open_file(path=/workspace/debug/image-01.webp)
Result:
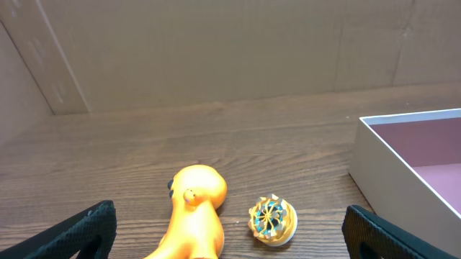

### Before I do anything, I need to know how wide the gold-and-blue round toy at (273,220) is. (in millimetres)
~50 mm

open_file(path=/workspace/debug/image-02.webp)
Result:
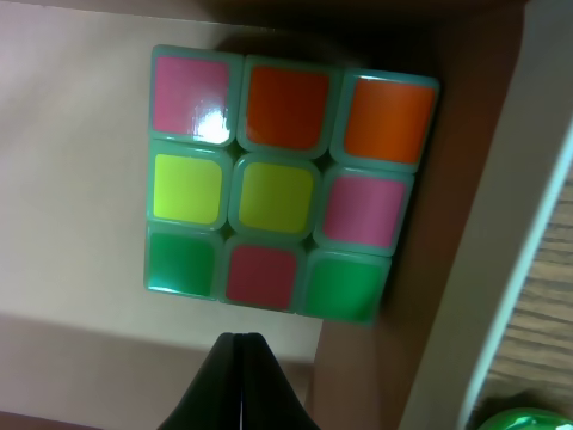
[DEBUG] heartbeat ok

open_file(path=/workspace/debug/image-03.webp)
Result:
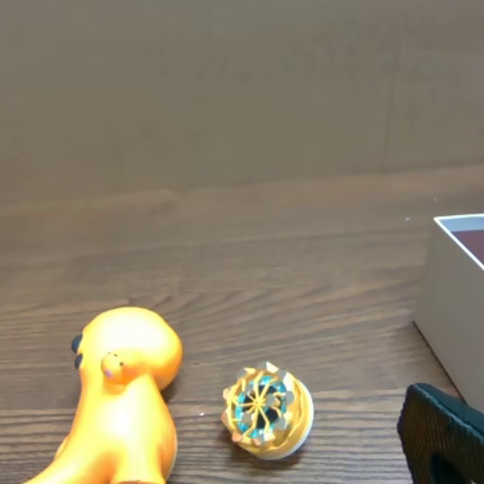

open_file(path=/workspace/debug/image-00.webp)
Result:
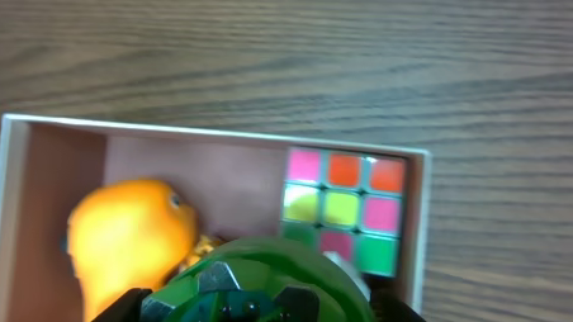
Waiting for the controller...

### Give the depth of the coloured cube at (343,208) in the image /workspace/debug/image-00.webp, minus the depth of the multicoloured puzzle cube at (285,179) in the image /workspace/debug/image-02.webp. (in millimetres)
117 mm

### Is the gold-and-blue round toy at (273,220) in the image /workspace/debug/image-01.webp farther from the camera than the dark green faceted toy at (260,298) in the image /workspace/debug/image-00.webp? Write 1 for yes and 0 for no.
1

